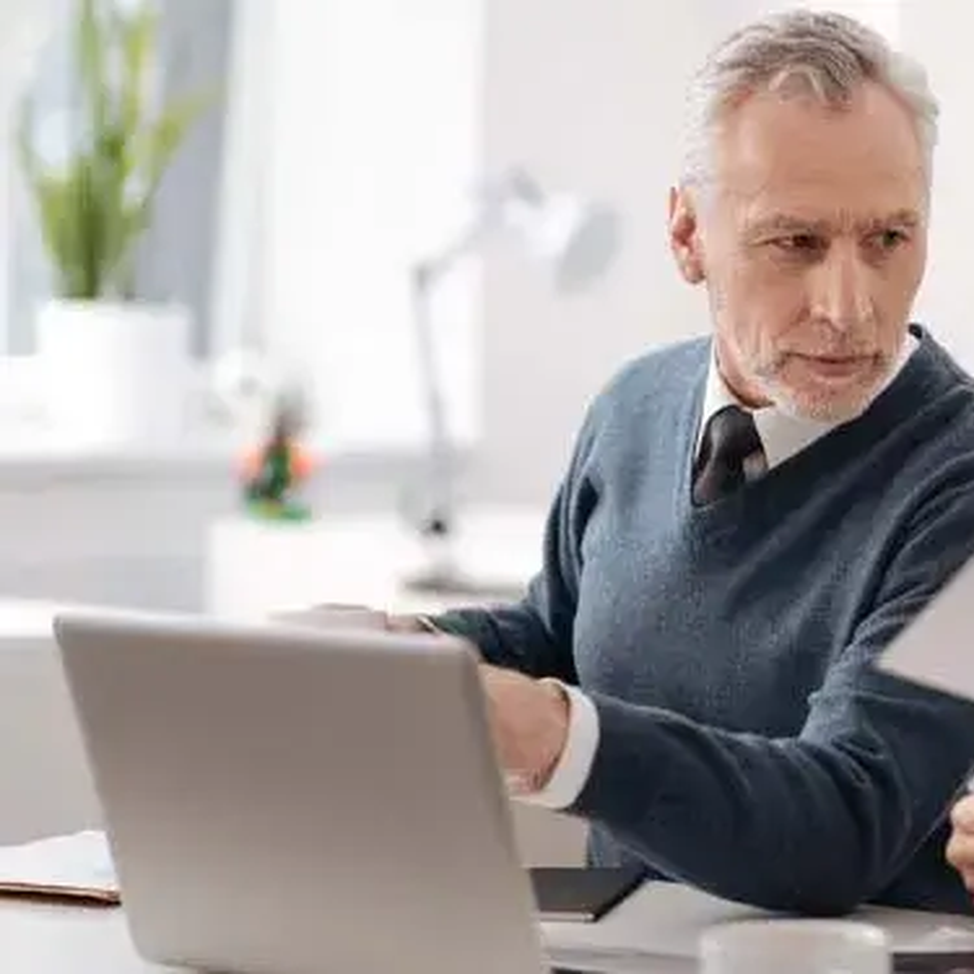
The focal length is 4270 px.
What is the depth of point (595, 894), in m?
2.335
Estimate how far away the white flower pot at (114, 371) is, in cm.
454.4
